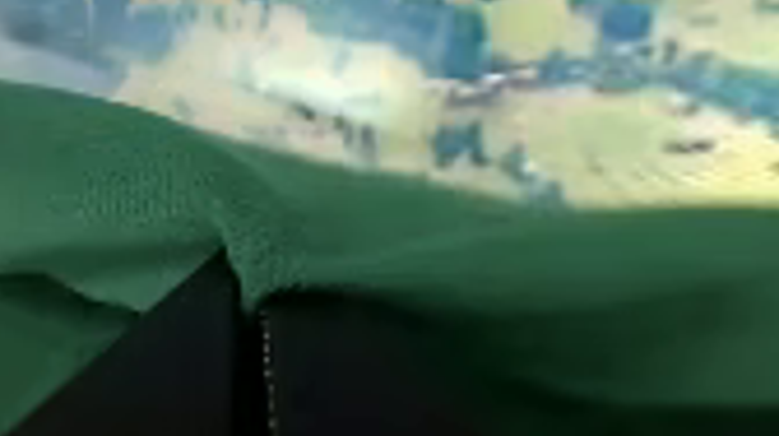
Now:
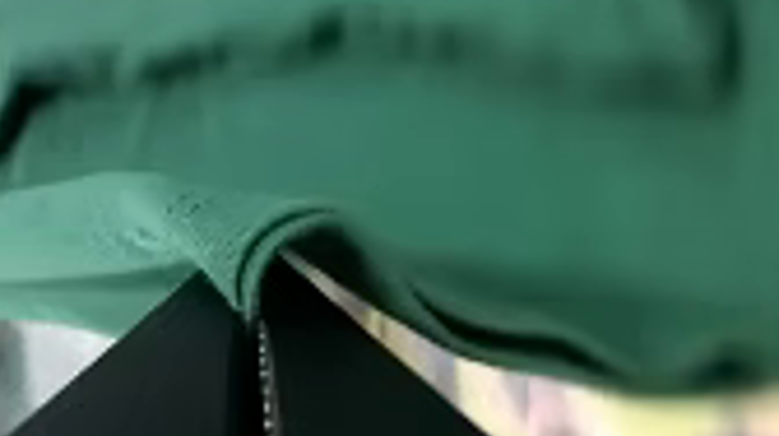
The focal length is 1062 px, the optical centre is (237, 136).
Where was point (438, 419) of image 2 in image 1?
on the gripper
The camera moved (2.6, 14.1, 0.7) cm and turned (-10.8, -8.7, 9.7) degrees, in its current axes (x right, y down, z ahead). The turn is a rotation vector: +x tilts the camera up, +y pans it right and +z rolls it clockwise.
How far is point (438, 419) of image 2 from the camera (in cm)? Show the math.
In image 1: it moves with the camera, so can't triangulate
Depth by eye ≈ 10.7 cm
